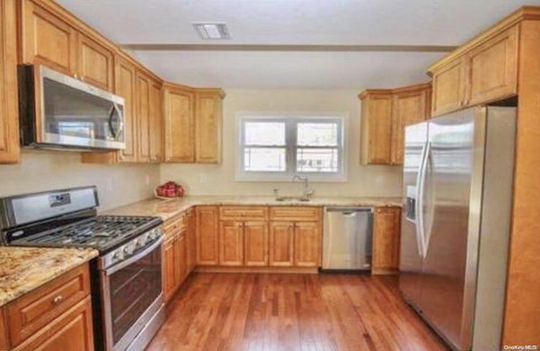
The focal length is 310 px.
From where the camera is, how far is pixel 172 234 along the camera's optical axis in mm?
3004

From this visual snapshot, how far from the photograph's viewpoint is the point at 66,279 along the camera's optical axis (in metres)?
1.51

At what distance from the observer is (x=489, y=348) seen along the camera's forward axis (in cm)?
209

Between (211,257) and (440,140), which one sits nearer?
(440,140)

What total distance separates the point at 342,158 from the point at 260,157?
3.86ft

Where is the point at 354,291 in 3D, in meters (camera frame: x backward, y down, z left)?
(-3.34, 1.26, -0.92)

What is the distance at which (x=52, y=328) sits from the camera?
4.62ft

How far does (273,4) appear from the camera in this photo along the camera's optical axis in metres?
2.16

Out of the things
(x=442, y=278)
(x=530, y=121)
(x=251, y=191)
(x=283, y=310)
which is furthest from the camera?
(x=251, y=191)

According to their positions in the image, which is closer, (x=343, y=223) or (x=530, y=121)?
(x=530, y=121)

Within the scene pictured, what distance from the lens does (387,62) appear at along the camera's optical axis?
3.50m

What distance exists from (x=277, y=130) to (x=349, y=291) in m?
2.33

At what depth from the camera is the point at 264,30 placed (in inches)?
102

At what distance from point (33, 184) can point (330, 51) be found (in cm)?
288

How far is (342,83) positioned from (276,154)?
4.34ft

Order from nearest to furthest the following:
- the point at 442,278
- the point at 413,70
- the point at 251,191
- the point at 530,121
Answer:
1. the point at 530,121
2. the point at 442,278
3. the point at 413,70
4. the point at 251,191

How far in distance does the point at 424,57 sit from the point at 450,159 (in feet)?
5.42

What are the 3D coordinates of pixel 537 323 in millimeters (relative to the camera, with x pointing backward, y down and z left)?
(-2049, 991, -1787)

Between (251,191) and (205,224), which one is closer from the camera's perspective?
(205,224)

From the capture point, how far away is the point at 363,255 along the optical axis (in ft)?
12.4

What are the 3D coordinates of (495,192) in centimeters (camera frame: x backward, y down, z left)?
(-200, 11, -148)

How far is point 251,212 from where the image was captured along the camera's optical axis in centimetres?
376

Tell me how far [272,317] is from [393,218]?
76.7 inches
